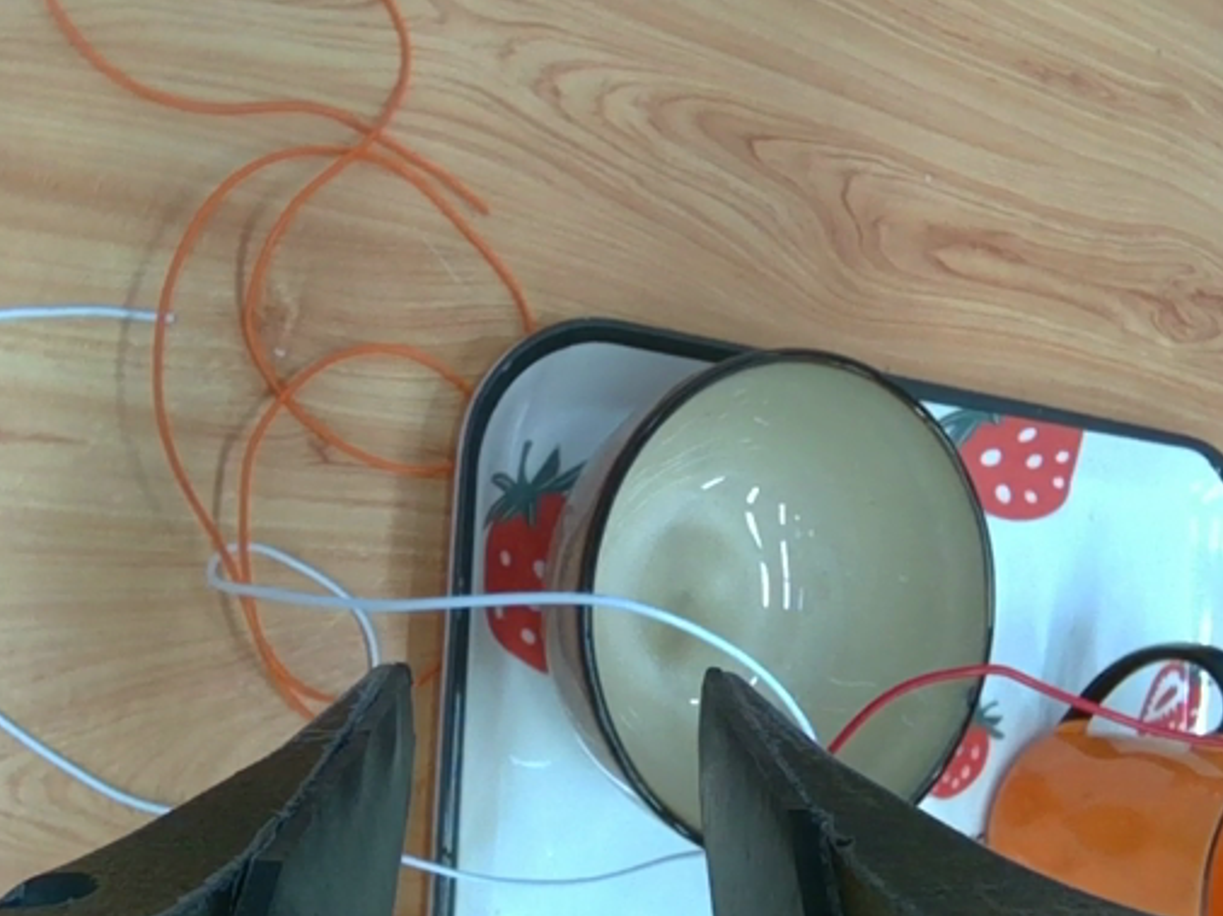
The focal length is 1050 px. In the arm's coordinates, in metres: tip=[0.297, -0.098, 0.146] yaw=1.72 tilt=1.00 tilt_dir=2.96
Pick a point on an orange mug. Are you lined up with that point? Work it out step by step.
Orange mug: pixel (1207, 835)
Spot straight below the gripper: (320, 656)
Error right in the image: about 0.246 m
Error up in the image: about -0.051 m
Image right, in the arm's axes = (cos(yaw), sin(yaw)) = (cos(1.72), sin(1.72)) = (-0.149, 0.989)
Image up, in the arm's axes = (-sin(yaw), cos(yaw)) = (-0.989, -0.149)
Move = error right * image right + error up * image up = 0.246 * (-0.149, 0.989) + (-0.051) * (-0.989, -0.149) = (0.014, 0.251) m
Target = tip + move = (0.297, -0.098) + (0.014, 0.251) = (0.311, 0.153) m
Distance to move = sqrt(0.014^2 + 0.251^2) = 0.251 m
Lined up (within 0.02 m)? 0.251 >= 0.02, so no
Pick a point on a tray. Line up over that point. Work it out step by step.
Tray: pixel (1129, 559)
Spot straight below the gripper: (320, 656)
Error right in the image: about 0.324 m
Error up in the image: about 0.037 m
Image right, in the arm's axes = (cos(yaw), sin(yaw)) = (cos(1.72), sin(1.72)) = (-0.149, 0.989)
Image up, in the arm's axes = (-sin(yaw), cos(yaw)) = (-0.989, -0.149)
Move = error right * image right + error up * image up = 0.324 * (-0.149, 0.989) + 0.037 * (-0.989, -0.149) = (-0.085, 0.315) m
Target = tip + move = (0.297, -0.098) + (-0.085, 0.315) = (0.212, 0.217) m
Distance to move = sqrt((-0.085)^2 + 0.315^2) = 0.326 m
Lined up to begin with (within 0.02 m)? 0.326 >= 0.02, so no
